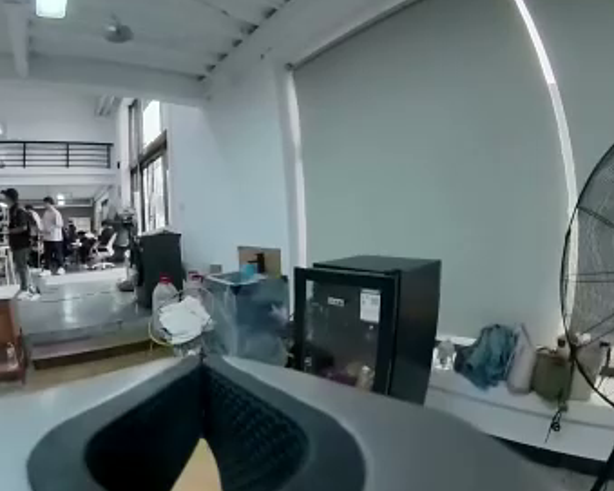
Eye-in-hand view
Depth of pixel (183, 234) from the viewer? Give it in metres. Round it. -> 3.4 m
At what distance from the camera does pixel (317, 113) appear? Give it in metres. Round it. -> 2.1 m
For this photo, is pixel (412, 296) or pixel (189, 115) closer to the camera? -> pixel (412, 296)
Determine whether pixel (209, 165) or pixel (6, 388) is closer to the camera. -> pixel (6, 388)
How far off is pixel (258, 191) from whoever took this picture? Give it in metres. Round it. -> 2.4 m
